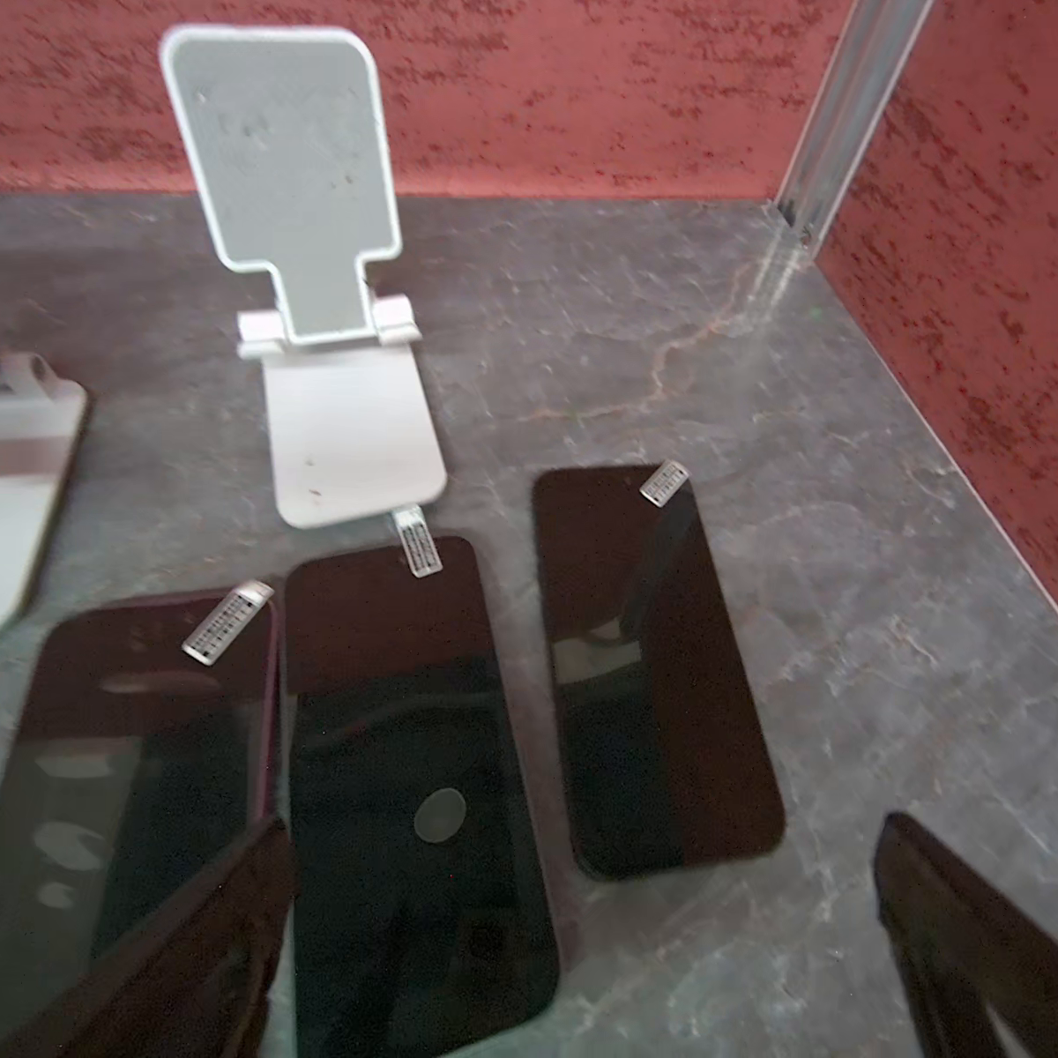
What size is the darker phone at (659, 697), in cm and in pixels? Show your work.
True span ≈ 14.6 cm
Edge pixels: (627, 466), (684, 866)
Span in the image = √((684 - 627)² + (866 - 466)²) = 404 px
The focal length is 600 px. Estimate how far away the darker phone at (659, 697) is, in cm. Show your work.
Distance = focal length · true span / span in the image = 600 · 14.6 / 404 = 21.7 cm
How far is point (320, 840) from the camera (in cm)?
17.3
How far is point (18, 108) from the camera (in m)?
0.327
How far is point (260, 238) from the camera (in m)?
0.220
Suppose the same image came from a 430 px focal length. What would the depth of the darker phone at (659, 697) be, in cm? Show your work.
Distance = focal length · true span / span in the image = 430 · 14.6 / 404 = 15.5 cm
